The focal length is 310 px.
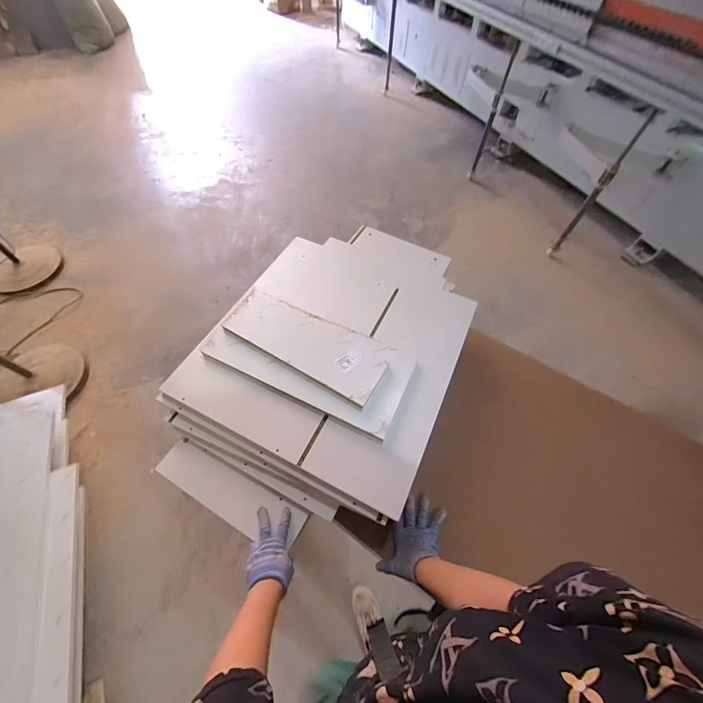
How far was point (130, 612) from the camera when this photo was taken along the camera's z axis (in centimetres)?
101.4

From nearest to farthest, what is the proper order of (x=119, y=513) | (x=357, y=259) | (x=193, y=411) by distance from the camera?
1. (x=193, y=411)
2. (x=357, y=259)
3. (x=119, y=513)

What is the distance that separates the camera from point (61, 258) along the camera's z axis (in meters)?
1.722

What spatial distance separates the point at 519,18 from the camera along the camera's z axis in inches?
66.06

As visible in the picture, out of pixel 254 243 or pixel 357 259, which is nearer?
pixel 357 259

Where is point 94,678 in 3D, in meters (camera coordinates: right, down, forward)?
(-0.768, 0.977, 0.925)

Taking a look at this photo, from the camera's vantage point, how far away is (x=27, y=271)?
5.390 ft

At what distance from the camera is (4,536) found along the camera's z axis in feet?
2.947

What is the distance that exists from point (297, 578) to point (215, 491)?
0.690 metres

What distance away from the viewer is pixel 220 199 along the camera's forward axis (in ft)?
6.500

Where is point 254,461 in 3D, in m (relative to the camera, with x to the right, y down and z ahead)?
(-0.202, 0.229, 0.641)

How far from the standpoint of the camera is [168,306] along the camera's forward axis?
159.8cm

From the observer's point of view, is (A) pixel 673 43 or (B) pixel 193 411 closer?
(B) pixel 193 411

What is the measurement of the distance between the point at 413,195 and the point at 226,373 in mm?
1630

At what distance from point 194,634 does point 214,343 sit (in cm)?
103.1

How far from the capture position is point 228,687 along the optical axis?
0.309m

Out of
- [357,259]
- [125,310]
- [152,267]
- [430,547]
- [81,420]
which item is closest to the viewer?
[430,547]

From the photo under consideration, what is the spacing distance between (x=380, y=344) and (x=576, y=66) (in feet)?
5.948

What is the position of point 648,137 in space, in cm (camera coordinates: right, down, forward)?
(112.5, -81.2, 117.2)

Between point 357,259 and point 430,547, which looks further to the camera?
point 357,259

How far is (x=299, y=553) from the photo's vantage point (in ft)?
3.682

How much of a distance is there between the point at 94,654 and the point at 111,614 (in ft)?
0.308

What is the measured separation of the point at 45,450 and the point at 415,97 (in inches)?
114.61
